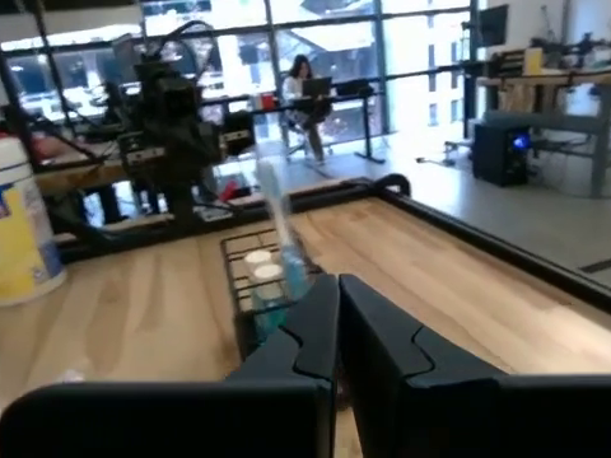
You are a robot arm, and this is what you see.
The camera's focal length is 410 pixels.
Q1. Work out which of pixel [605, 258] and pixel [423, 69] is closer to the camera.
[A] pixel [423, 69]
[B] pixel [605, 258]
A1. B

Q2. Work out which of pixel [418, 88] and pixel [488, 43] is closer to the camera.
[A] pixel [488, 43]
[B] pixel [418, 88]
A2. A

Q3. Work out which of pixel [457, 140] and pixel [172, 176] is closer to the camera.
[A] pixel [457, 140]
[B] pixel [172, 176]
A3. B

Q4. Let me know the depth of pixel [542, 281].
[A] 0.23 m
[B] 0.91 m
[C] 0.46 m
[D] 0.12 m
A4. C

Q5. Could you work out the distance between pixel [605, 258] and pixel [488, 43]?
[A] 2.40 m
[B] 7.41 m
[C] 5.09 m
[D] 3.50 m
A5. A

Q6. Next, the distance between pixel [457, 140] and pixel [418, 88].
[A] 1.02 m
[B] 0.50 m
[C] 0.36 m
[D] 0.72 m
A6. A

